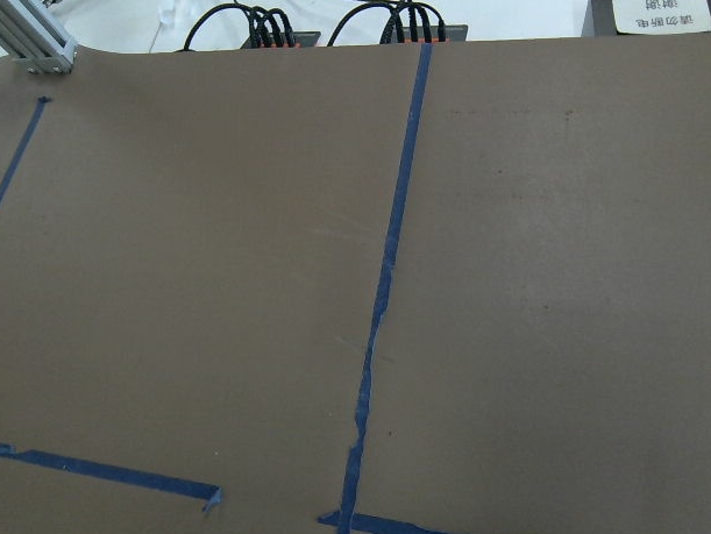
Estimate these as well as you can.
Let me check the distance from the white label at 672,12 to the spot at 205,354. It comes to 504 millimeters.
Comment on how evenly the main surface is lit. The surface is lit fairly evenly, with soft light and no harsh shadows.
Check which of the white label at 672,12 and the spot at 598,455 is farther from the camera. The white label at 672,12 is deeper.
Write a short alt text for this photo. A bare brown surface marked with strips of blue tape, with black cables along the far edge.
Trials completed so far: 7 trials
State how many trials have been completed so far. So far, 7 trials have been completed.
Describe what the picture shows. The picture shows a mostly empty brown surface with lines of blue tape on it, while black cables, a metal frame piece and a white sign with dark characters sit at the top edge.
